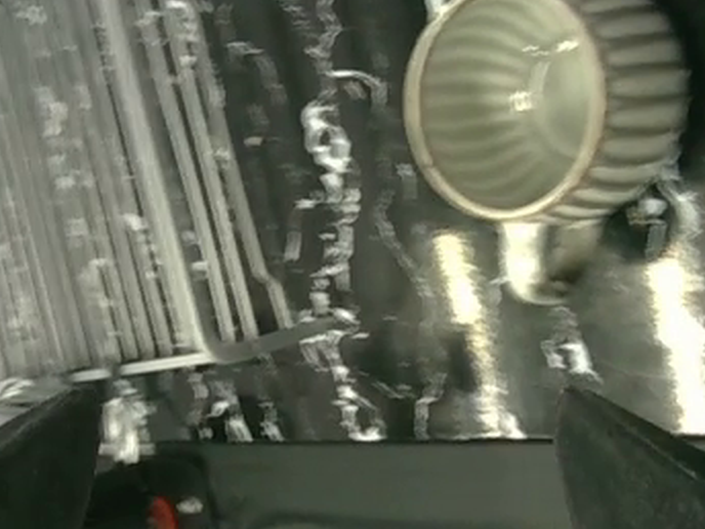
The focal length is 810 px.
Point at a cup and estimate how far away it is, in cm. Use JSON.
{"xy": [546, 74], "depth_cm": 36.2}
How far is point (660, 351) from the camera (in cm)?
35.5
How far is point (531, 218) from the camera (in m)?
0.30
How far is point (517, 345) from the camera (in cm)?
40.5
